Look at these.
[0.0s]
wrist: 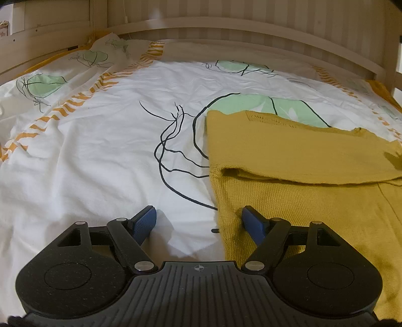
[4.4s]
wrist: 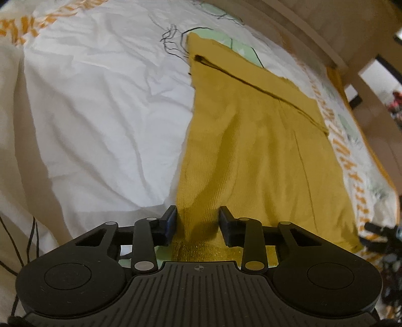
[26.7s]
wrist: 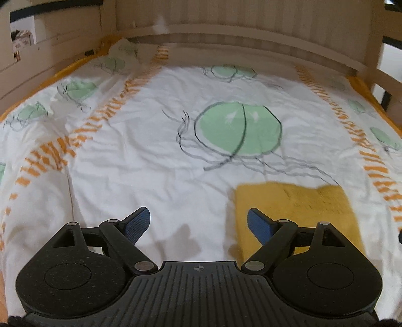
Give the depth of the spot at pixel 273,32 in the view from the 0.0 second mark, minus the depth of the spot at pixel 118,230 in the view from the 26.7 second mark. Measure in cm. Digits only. 64.1
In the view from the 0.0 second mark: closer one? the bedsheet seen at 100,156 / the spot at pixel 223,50 bedsheet seen at 100,156
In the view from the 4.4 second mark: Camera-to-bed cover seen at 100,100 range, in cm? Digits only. 16.3
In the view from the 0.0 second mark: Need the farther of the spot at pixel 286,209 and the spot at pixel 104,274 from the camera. spot at pixel 286,209
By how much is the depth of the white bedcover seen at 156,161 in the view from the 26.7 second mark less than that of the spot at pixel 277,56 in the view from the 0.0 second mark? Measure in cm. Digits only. 37.6
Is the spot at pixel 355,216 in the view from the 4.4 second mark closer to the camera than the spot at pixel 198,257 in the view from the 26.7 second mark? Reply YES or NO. NO
